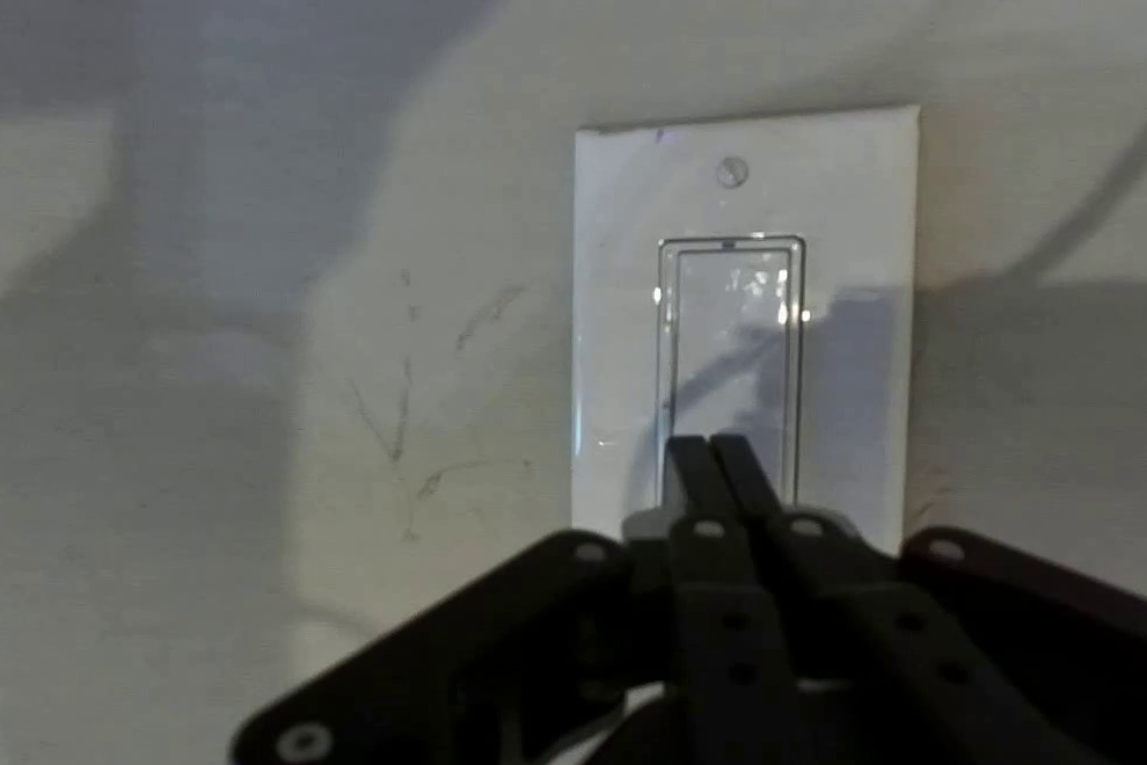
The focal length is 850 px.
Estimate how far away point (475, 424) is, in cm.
23.1
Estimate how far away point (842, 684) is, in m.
0.10
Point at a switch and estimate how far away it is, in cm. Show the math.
Pixel: (744, 197)
Edges: (572, 320), (911, 326)
Size in the image = √((911 - 572)² + (326 - 320)²) = 339 px
Actual size ≈ 7.9 cm
Distance = focal length × actual size / size in the image = 850 × 7.9 / 339 = 19.8 cm
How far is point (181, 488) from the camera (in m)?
0.27
